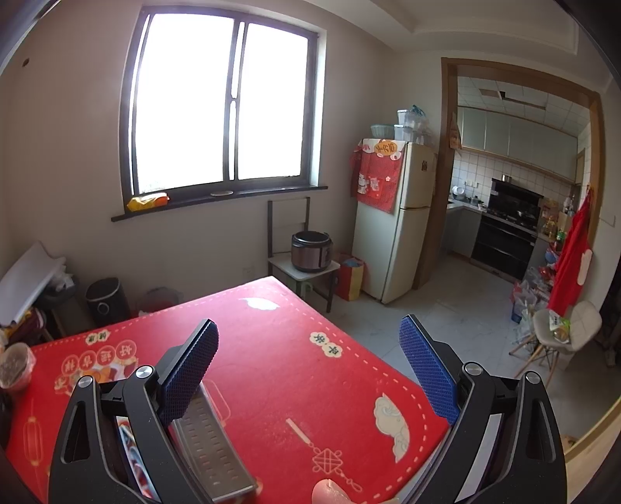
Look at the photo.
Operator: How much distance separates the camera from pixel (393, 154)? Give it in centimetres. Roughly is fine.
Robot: approximately 157 cm
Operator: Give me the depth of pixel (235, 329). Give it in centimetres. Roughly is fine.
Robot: approximately 65 cm
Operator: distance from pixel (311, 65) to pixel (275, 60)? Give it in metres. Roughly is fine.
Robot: approximately 0.33 m
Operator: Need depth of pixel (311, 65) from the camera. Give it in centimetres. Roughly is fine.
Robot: approximately 148 cm
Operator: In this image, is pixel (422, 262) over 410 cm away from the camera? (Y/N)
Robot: N
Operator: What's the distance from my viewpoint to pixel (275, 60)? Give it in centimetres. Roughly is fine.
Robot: approximately 132 cm
